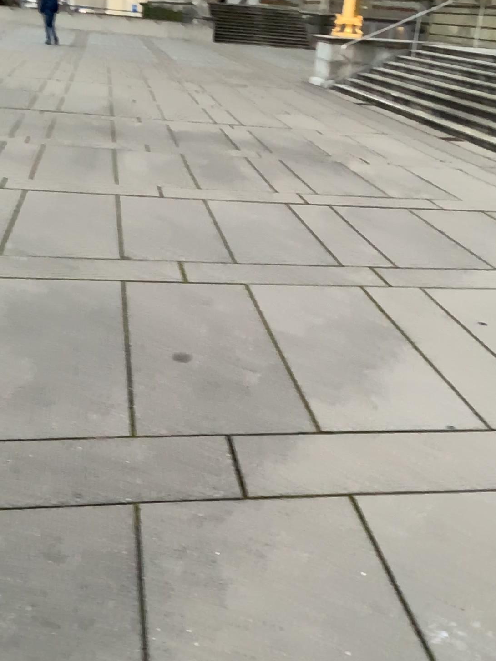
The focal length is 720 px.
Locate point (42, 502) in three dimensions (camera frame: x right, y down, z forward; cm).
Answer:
(-67, 56, 235)

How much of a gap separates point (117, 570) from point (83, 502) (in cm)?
34

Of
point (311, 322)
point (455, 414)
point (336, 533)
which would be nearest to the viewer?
point (336, 533)

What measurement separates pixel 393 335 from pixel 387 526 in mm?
1614

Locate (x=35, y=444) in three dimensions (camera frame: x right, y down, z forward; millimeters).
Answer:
(-778, 420, 2655)

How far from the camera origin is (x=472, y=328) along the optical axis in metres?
4.05

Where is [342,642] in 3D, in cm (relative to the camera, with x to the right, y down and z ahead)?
(25, 83, 194)

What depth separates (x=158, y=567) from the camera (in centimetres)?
213

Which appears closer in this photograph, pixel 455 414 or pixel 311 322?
pixel 455 414

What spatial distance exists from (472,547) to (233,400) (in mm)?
1152

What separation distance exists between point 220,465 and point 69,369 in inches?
36.8

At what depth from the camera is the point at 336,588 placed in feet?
6.95

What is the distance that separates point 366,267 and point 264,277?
79 cm

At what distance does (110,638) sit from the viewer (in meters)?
1.87

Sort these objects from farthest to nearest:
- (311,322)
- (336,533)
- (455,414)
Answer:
(311,322) > (455,414) > (336,533)

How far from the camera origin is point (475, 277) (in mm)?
4882

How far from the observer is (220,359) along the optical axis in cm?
342

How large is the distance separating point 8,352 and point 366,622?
2035 millimetres

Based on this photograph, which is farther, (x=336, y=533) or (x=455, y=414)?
(x=455, y=414)

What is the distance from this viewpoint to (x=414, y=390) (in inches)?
130

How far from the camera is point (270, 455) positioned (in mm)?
2737

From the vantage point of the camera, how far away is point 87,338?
349 cm
